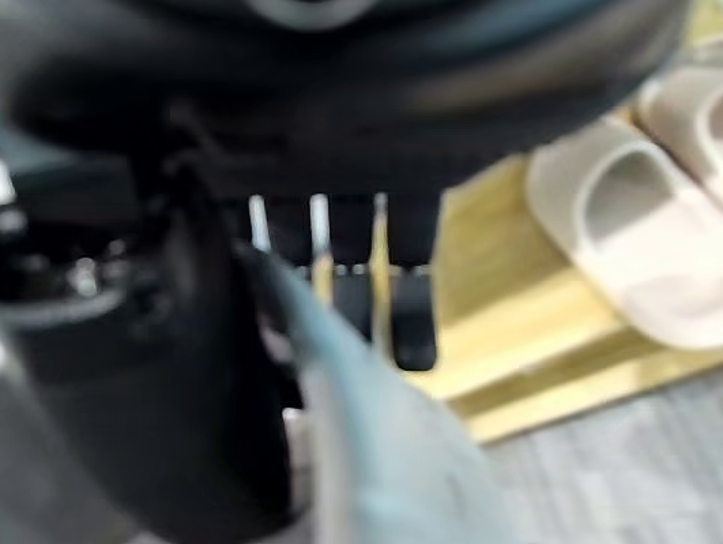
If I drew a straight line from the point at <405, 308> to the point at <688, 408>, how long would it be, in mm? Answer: About 529 mm.
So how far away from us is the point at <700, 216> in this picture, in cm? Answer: Maybe 32.5 cm.
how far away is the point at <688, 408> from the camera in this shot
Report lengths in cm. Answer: Close to 49.0 cm.
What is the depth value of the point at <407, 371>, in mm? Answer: Close to 136 mm.
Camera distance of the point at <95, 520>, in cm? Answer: Estimated at 9.1 cm.
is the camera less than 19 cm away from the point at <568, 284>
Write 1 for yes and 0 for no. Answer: 0
